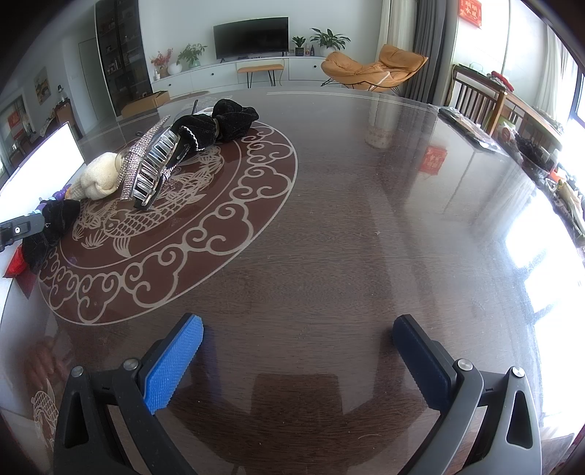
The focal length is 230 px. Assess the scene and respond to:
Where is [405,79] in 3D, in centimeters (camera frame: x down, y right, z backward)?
(-152.2, 96.9, -137.4)

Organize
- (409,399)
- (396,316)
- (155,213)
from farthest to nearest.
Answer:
(155,213), (396,316), (409,399)

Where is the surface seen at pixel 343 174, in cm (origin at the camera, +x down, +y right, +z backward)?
(-7.1, 4.3, -19.6)

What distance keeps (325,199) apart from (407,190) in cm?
8.3

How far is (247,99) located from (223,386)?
0.45 meters

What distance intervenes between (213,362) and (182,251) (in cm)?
8.0

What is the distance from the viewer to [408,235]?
0.15 m

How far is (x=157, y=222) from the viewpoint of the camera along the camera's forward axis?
0.529ft

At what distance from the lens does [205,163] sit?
21.0 centimetres

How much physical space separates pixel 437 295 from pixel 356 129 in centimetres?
23.8

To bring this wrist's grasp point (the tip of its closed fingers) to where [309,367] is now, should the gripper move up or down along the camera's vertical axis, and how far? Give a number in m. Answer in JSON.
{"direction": "down", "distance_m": 0.022}

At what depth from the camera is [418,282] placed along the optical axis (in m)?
0.13

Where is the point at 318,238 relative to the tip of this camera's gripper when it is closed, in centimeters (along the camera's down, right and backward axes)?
(-4.5, 1.4, -2.1)

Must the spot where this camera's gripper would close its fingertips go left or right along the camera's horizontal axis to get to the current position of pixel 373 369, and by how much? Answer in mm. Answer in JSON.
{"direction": "right", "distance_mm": 39}

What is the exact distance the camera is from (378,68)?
1.18 meters

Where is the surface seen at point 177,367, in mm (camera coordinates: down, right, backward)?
(50, -51, -77)

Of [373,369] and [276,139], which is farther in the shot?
[276,139]

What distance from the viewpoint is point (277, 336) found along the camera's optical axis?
11.2cm

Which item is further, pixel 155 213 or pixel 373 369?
pixel 155 213

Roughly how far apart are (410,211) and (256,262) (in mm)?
130

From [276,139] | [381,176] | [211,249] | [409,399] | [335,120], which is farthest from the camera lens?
[335,120]

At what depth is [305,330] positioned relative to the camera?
4.49 inches

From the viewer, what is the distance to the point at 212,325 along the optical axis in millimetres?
115

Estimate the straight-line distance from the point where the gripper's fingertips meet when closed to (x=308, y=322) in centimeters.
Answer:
1.4

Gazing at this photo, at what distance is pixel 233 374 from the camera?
0.10 metres

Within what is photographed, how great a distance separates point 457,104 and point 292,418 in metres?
2.49
